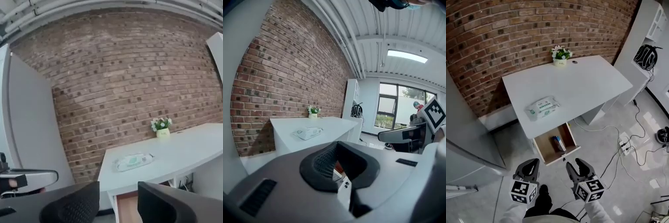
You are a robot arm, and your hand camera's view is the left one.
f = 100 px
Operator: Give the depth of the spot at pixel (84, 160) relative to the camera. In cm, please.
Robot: The photo places the spot at pixel (84, 160) at a depth of 87.5 centimetres.
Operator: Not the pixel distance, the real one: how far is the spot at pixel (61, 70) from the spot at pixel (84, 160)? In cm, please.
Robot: The Euclidean distance from the spot at pixel (61, 70) to the spot at pixel (84, 160) measures 92.8 centimetres.
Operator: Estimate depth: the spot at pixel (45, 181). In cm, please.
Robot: The camera is separated from the spot at pixel (45, 181) by 13.5 centimetres.
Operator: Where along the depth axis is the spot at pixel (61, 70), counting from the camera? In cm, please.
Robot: The camera is separated from the spot at pixel (61, 70) by 98.3 centimetres.
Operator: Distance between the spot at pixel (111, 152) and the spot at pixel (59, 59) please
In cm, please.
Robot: Measured point to point, the spot at pixel (111, 152) and the spot at pixel (59, 59) are 107.8 centimetres apart.
